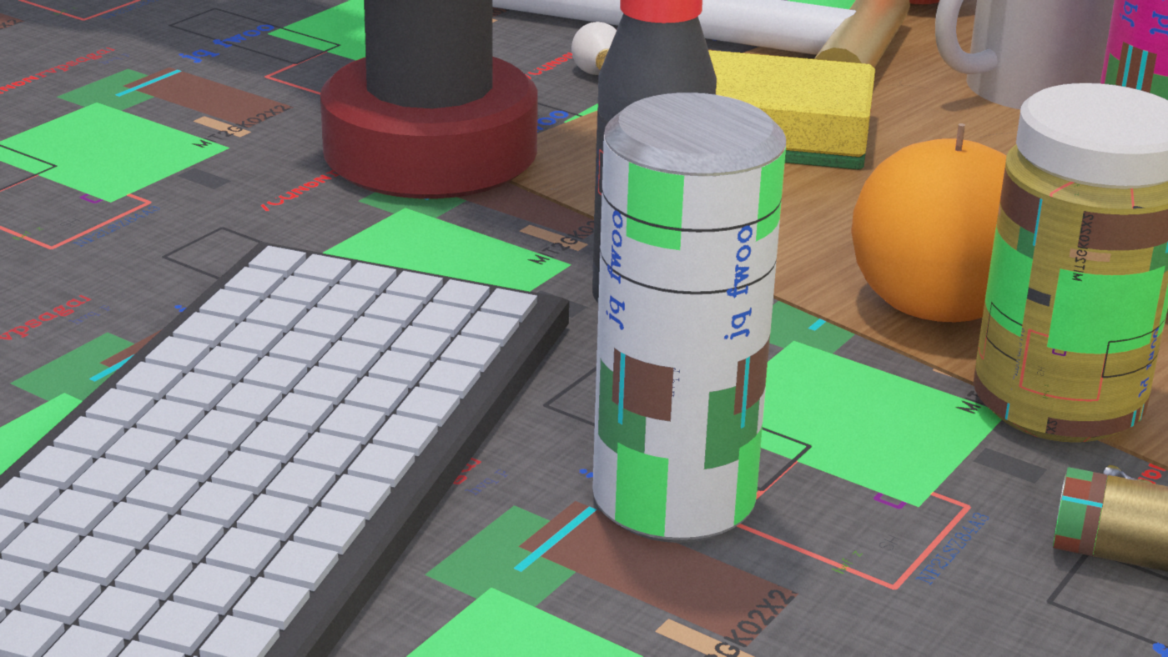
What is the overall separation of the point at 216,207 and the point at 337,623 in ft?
0.988

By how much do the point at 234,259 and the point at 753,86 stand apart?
25.2 centimetres

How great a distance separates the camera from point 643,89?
26.44 inches

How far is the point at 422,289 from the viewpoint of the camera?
2.286 ft

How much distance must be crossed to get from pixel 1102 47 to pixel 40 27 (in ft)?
1.760

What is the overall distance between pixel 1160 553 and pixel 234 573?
10.98 inches

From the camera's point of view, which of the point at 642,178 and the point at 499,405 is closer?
the point at 642,178

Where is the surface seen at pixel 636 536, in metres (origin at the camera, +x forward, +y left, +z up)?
(0.593, -0.017, -0.066)

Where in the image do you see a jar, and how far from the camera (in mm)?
(1078, 265), 605 mm

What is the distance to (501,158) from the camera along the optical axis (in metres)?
0.802

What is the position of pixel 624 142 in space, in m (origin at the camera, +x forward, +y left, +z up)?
(0.534, -0.012, 0.053)

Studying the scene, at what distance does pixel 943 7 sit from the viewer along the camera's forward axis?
871 mm

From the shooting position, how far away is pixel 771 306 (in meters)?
0.566

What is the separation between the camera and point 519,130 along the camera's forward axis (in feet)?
2.640

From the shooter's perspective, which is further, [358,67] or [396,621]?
[358,67]

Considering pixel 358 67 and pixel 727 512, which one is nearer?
pixel 727 512

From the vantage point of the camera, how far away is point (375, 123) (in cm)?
78.6

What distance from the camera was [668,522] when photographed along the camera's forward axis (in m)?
0.582

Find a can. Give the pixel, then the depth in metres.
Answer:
[685,313], 0.545 metres
